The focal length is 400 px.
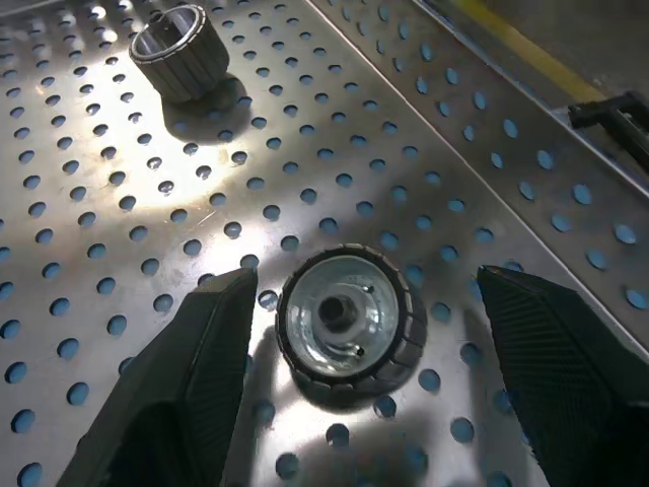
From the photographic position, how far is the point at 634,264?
10.8 cm

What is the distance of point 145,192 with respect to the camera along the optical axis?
14.6cm

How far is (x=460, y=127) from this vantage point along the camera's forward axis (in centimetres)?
14.3

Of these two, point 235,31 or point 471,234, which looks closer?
point 471,234

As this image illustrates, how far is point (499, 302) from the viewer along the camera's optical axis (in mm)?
97

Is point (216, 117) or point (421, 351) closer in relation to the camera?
point (421, 351)

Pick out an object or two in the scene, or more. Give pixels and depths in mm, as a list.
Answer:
- metal roller (349, 326): 95 mm

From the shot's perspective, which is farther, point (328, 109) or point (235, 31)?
point (235, 31)

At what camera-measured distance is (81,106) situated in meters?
0.171

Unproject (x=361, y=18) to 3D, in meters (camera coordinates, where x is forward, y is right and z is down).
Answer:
(0.173, 0.016, -0.101)

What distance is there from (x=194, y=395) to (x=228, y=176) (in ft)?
0.329

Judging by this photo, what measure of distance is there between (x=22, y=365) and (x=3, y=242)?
0.048m

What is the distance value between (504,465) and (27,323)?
141 mm

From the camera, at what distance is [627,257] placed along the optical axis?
0.109m

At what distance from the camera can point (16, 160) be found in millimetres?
157

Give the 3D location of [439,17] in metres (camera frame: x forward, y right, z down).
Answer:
(0.148, 0.043, -0.087)

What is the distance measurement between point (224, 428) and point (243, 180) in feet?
0.305

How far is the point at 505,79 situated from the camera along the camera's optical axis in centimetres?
13.1
